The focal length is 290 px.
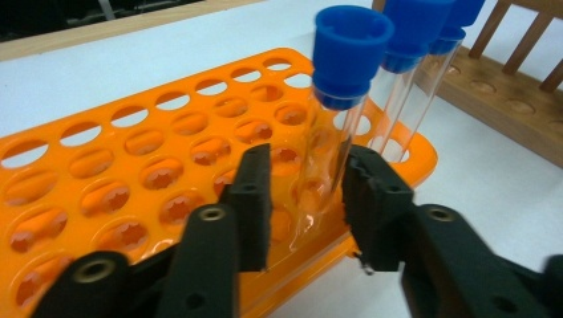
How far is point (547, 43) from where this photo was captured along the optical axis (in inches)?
11.95

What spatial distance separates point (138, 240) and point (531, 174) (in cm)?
23.1

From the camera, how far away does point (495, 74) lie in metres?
0.237

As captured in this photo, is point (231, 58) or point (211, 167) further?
point (231, 58)

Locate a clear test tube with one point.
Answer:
(329, 142)

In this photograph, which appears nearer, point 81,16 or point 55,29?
point 55,29

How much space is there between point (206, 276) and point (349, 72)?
0.162 feet

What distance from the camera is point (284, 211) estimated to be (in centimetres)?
10.9

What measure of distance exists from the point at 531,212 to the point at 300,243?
0.505ft

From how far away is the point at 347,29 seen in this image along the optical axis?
0.062 meters

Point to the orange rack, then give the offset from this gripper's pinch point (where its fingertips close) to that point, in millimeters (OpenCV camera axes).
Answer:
(126, 172), offset (-74, -2, 5)

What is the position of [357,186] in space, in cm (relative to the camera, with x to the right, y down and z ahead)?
(2.2, 0.8, 8.3)

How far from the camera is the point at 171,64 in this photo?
0.268m

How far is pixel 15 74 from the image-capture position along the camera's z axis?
251mm

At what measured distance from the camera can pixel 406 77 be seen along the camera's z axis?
82 mm

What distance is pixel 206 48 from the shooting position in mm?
288

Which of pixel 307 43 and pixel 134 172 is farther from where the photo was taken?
pixel 307 43

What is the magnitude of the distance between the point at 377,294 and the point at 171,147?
117 mm

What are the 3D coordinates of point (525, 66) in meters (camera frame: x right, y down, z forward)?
(0.230, -0.088, 0.270)
